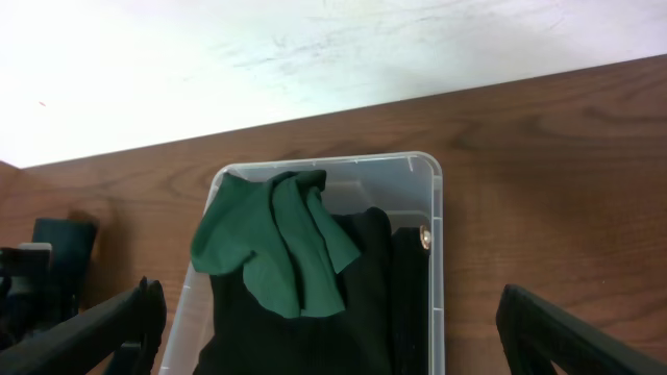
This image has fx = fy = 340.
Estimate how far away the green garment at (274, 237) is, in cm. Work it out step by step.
Real size ≈ 13.6 cm
Edges: (272, 178), (277, 312)
Size in pixels = sqrt((277 - 272)^2 + (312 - 178)^2) = 134 px
Depth = focal length * real size / size in pixels = 340 * 13.6 / 134 = 34.5 cm
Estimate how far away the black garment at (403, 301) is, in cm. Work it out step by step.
Real size ≈ 3.3 cm
Edges: (391, 301), (427, 301)
Size in pixels = 427 - 391 = 36 px
Depth = focal length * real size / size in pixels = 340 * 3.3 / 36 = 31.2 cm
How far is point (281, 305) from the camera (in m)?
0.31
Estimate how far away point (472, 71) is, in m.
0.48
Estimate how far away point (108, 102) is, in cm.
59.5
